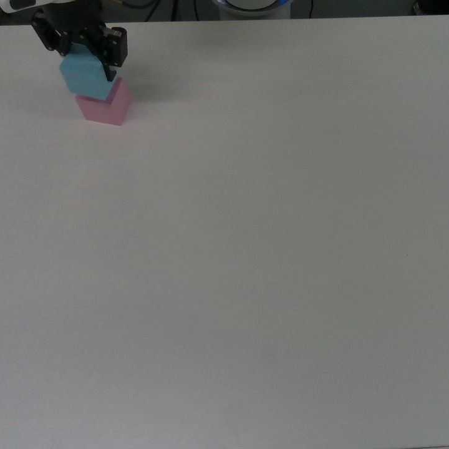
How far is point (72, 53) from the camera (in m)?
0.88
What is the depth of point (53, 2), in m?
0.72
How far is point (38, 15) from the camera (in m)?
0.81
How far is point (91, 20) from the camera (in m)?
0.78
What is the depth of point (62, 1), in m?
0.72
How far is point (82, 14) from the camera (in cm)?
75.9
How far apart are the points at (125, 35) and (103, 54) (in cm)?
5.0
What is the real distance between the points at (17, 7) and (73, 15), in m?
0.07
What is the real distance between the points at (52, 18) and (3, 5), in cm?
7.4
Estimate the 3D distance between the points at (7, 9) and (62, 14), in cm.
6.9
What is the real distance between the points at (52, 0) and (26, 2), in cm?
3.1
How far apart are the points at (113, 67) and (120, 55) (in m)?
0.05
